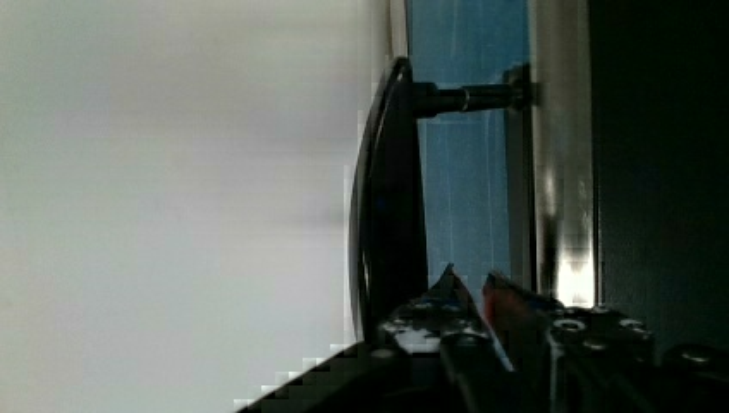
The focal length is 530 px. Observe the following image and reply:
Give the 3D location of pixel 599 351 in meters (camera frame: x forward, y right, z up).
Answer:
(0.111, 0.048, -0.032)

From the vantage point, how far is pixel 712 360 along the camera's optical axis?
0.361 ft

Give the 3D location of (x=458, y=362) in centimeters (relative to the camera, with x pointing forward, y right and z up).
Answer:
(9.8, 1.6, -3.0)

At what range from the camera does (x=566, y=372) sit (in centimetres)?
11.5

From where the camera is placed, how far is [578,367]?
0.110m

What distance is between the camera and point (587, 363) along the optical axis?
10.8 cm

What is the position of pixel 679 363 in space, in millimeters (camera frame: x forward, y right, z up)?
(107, 62, -33)

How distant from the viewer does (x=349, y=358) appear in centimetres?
10.3

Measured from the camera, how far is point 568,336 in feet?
0.398

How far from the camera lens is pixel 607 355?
4.31 inches

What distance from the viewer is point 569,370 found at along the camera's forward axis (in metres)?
0.114

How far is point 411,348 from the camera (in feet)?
0.362
